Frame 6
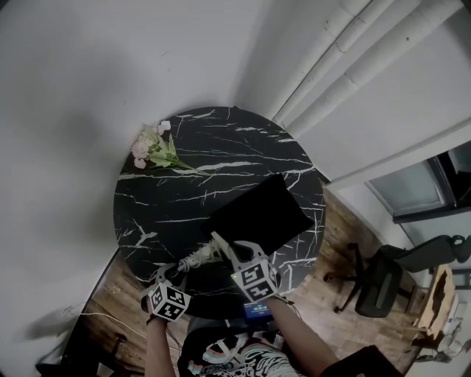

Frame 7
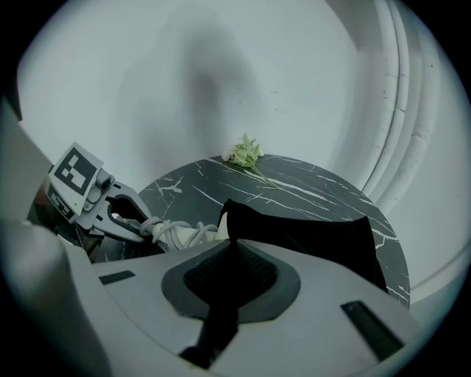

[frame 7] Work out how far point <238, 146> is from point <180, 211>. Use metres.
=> 0.324 meters
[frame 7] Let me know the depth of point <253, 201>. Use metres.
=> 0.265 meters
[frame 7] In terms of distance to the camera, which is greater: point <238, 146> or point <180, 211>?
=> point <238, 146>
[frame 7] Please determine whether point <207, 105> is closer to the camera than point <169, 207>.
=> no
